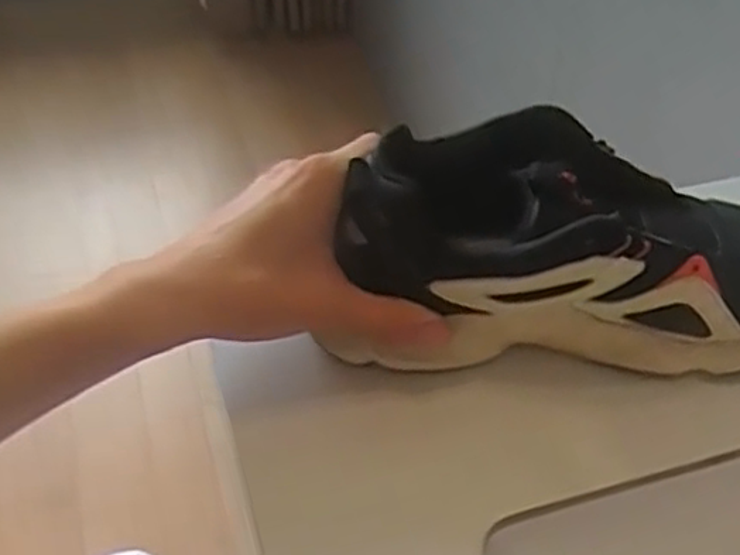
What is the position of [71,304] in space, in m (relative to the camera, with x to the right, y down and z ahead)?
(-0.131, 0.012, 0.400)

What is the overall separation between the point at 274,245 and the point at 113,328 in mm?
79

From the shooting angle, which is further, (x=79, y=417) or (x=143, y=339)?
(x=79, y=417)

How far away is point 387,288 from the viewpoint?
1.386 ft

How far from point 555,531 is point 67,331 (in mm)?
242

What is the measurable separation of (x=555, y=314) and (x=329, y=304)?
0.110 metres

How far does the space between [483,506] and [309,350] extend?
0.361ft

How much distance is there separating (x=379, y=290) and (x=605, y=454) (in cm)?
13.6

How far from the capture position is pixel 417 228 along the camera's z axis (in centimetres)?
40.4

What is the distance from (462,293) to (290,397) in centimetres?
9.9

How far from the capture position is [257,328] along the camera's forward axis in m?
0.413

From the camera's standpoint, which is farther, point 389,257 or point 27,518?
point 27,518

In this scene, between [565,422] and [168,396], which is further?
[168,396]

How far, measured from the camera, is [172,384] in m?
1.188

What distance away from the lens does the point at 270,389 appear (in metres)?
0.428

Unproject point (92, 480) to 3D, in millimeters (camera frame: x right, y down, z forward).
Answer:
(-378, 277, 1245)

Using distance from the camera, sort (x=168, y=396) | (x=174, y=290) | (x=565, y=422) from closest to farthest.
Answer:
(x=174, y=290) → (x=565, y=422) → (x=168, y=396)

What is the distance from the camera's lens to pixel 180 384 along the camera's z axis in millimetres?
1190

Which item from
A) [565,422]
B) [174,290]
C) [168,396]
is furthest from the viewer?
[168,396]

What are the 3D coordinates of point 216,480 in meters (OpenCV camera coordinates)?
(-0.208, 0.276, 1.232)

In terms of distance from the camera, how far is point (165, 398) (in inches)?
47.33

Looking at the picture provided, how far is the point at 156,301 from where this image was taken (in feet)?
1.304

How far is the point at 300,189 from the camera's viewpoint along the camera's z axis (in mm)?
414
